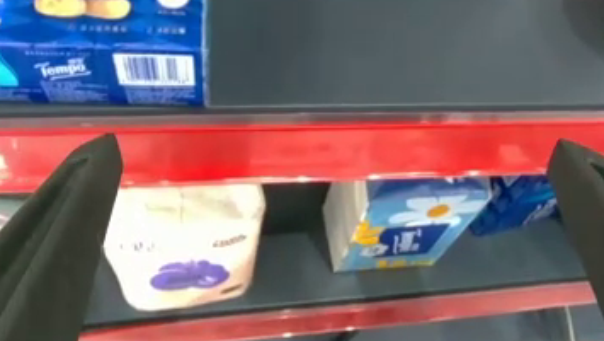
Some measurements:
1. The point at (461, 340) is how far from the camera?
About 110.3 centimetres from the camera.
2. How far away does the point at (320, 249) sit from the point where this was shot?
I'd estimate 72.2 centimetres.
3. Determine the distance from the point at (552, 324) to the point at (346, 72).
Around 101.3 centimetres, point to point.
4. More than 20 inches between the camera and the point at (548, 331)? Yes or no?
yes
